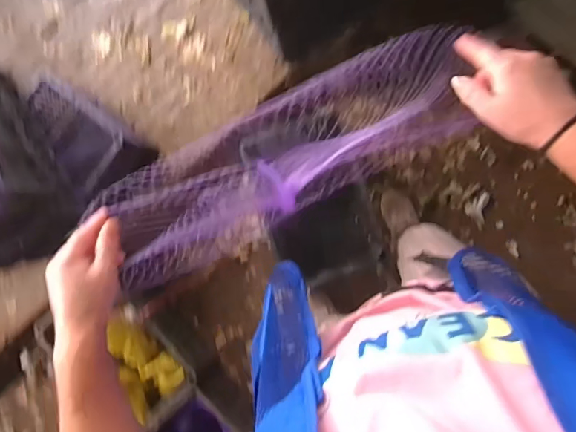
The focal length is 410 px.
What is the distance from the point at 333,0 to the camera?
1090 mm

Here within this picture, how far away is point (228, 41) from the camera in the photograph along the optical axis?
124.9 cm

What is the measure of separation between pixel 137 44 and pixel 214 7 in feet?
0.870

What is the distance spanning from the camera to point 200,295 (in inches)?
54.75

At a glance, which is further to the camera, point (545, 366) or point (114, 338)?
point (114, 338)

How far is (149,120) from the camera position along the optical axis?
126.5cm

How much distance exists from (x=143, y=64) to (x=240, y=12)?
0.339m

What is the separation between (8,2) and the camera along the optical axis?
4.326 ft

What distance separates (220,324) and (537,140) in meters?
1.196

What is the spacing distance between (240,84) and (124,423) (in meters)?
1.059

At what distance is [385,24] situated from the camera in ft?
4.100

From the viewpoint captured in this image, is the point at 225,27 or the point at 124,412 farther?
the point at 225,27

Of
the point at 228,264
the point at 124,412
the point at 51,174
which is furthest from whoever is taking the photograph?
the point at 228,264

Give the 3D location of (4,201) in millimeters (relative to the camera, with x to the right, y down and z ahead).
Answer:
(-496, -25, 718)

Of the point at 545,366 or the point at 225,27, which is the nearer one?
the point at 545,366

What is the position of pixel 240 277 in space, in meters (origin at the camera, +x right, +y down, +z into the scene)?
(-0.158, 0.208, 1.377)

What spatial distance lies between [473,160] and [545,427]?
1.193m

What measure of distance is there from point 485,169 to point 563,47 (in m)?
0.379

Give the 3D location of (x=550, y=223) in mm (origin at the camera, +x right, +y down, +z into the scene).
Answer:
(781, 21, 1222)

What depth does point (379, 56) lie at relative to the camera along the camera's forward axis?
436 mm

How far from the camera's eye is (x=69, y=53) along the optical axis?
4.261ft

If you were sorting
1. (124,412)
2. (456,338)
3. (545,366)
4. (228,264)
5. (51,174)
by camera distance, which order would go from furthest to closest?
(228,264)
(51,174)
(124,412)
(456,338)
(545,366)

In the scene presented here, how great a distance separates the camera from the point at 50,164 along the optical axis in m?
1.076
